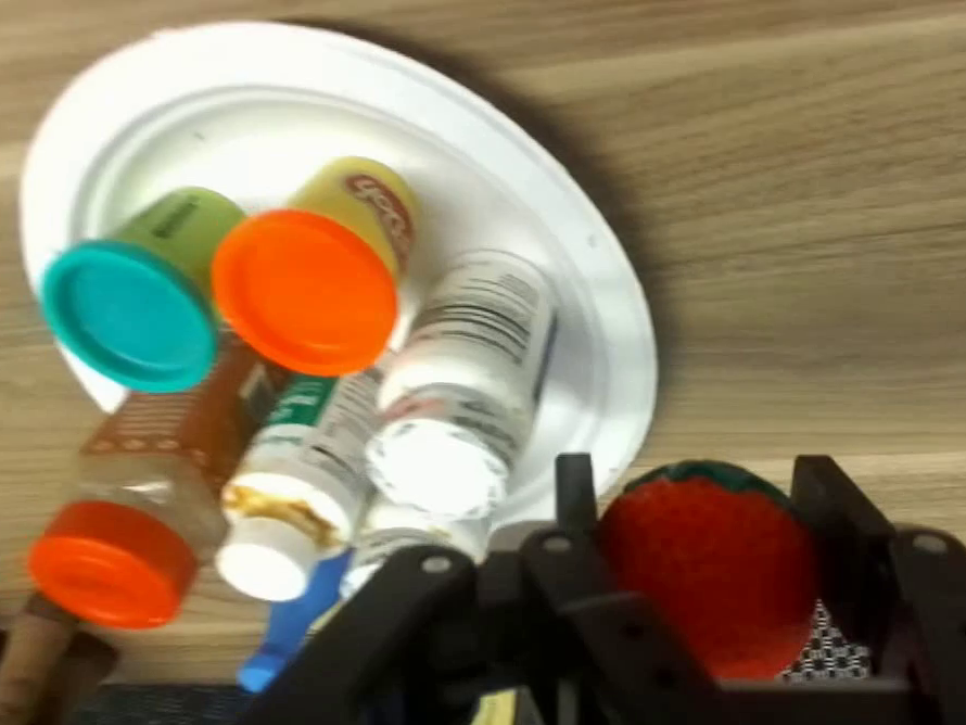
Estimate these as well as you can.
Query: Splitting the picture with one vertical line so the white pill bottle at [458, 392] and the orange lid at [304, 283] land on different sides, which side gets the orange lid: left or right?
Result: Left.
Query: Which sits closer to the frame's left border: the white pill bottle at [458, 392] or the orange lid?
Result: The orange lid.
